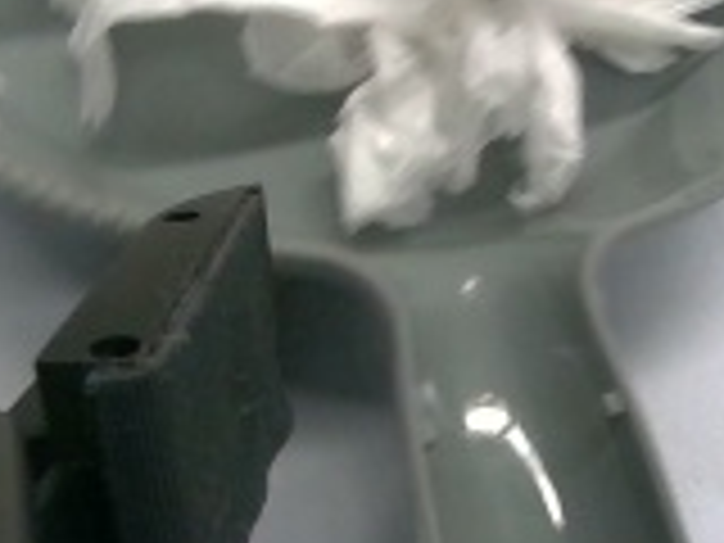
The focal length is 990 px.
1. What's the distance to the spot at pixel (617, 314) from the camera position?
Depth: 153 mm.
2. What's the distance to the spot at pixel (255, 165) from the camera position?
Depth: 150 mm.
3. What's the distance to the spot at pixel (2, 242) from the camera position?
Depth: 151 mm.
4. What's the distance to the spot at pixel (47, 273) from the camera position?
Depth: 149 mm.
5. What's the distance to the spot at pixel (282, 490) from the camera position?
Depth: 136 mm.
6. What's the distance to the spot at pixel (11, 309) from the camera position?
Depth: 146 mm.
